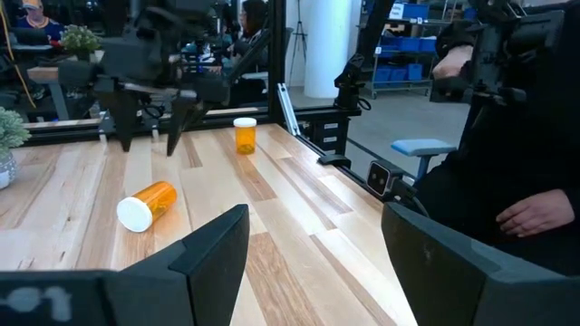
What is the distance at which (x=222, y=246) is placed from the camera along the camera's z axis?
7.7 cm

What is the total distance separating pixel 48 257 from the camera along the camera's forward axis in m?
0.322

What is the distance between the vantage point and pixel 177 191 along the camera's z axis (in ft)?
1.523

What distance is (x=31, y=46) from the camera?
286.0 cm

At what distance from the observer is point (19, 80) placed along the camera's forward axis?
119.29 inches

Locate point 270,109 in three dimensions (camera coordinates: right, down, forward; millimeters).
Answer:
(-58, -155, 802)

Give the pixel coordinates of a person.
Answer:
(536, 181)

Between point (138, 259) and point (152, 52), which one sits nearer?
point (152, 52)

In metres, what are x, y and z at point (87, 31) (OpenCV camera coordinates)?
(-1.370, -0.904, 1.945)

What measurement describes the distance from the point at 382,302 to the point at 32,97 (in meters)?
3.873

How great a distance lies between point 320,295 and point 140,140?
0.554 m

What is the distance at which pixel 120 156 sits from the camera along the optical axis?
58.1cm

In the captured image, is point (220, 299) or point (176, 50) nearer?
point (220, 299)

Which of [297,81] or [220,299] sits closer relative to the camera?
[220,299]

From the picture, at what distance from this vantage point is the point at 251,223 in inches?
15.56

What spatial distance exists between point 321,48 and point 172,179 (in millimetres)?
3736

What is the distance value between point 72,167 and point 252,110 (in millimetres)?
464

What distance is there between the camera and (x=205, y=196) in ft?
1.495
